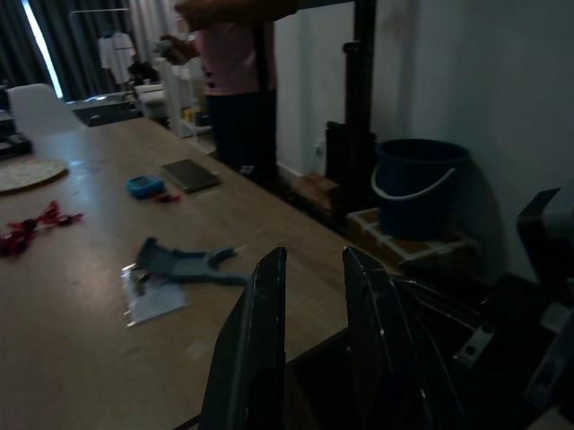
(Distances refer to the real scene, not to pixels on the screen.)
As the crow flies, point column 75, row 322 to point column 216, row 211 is 0.251 m.
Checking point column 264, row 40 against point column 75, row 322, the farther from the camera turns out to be point column 264, row 40.
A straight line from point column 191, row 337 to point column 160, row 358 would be 0.033 m long.
